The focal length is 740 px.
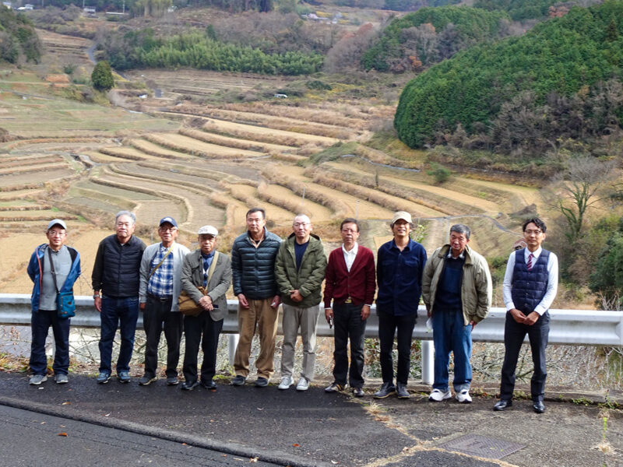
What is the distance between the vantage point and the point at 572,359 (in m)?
7.11

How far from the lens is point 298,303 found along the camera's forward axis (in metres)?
6.57

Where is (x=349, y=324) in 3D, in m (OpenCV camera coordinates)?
(0.33, 0.79, 6.47)

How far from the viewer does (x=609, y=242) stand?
22287 mm

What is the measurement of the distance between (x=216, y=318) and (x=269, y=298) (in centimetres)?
50

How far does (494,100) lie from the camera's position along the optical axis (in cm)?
4799

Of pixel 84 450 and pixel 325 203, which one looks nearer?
pixel 84 450

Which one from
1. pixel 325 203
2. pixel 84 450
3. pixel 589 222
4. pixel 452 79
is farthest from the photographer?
pixel 452 79

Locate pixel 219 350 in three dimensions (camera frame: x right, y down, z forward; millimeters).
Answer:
(-1003, 1274, 8095)

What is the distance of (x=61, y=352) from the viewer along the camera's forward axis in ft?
21.5

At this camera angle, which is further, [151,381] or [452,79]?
[452,79]

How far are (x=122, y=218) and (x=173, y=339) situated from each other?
1.18 metres

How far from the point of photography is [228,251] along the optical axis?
108 feet

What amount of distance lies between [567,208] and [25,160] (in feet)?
126

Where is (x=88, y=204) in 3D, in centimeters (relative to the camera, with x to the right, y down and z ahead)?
(-1264, -165, 4220)

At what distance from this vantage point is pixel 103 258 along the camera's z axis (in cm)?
668

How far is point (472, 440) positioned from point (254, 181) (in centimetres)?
4434

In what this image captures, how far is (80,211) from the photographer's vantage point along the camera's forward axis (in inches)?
1594

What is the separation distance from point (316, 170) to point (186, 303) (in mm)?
44342

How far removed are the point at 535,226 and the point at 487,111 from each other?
4405 cm

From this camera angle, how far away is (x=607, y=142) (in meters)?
42.0

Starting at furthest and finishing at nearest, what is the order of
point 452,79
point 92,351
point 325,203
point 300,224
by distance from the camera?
point 452,79
point 325,203
point 92,351
point 300,224

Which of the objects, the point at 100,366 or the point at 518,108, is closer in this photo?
the point at 100,366
